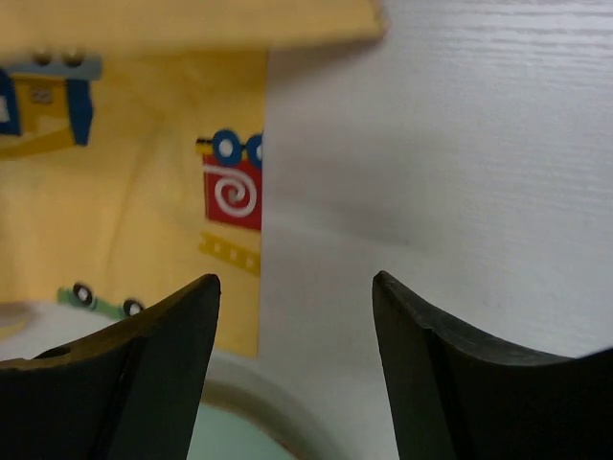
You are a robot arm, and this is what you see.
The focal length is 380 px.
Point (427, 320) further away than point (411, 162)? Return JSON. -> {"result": false}
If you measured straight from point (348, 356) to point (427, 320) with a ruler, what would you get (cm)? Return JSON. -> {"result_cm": 11.9}
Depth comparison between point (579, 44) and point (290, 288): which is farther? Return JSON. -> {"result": "point (290, 288)"}
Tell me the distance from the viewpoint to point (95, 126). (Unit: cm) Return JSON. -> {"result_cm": 21.4}
